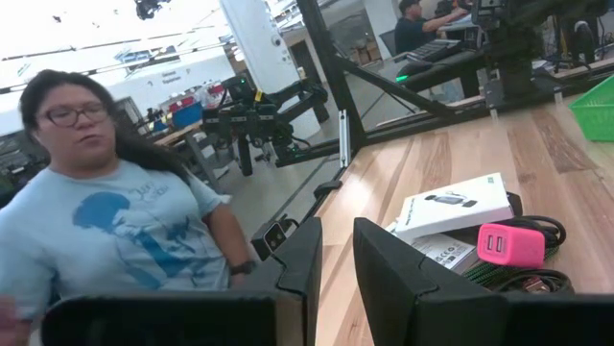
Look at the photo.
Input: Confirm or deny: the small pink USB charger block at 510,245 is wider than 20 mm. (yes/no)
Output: Yes.
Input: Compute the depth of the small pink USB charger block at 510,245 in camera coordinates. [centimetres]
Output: 25.8
